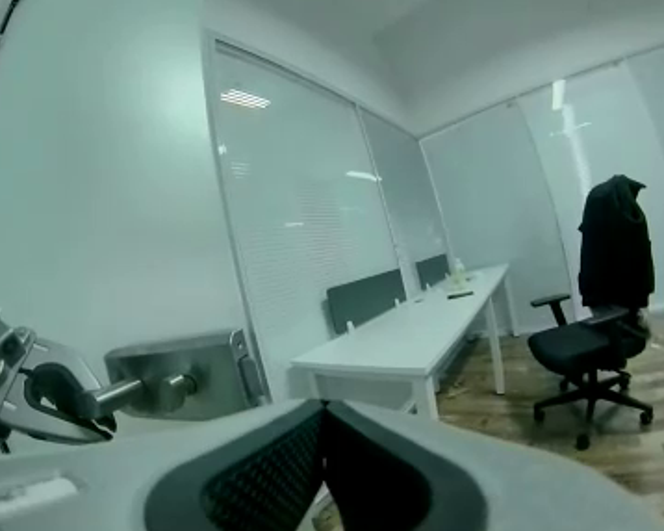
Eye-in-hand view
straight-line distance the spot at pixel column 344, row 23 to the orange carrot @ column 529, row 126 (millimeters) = orange carrot not found
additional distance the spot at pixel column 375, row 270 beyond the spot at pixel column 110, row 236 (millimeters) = 1020
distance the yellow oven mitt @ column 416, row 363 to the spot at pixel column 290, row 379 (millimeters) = not visible
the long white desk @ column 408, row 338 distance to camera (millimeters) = 1060
